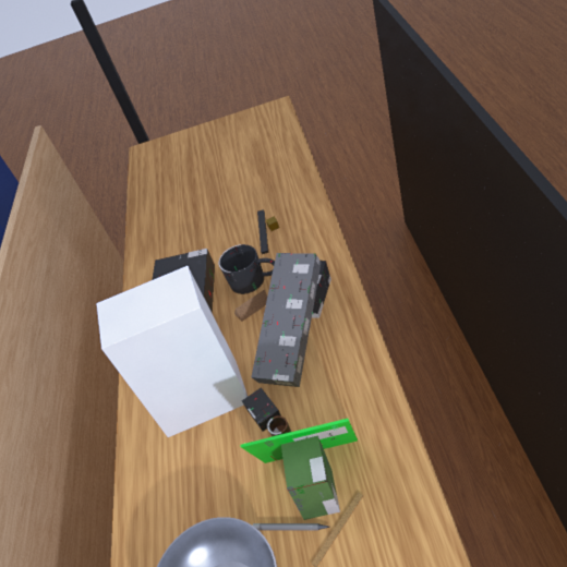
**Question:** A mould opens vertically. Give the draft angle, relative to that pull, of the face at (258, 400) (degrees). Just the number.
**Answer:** 90

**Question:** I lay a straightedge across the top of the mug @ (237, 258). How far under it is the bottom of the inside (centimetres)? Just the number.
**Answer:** 6

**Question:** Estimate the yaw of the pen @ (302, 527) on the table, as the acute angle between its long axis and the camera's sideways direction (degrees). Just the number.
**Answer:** 6

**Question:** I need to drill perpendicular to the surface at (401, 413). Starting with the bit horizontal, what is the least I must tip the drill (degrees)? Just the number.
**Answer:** 90

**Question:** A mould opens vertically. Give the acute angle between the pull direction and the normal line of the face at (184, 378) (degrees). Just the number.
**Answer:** 90

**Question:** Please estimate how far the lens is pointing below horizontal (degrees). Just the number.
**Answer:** 44

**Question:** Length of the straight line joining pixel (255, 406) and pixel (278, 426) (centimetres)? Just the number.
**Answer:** 5

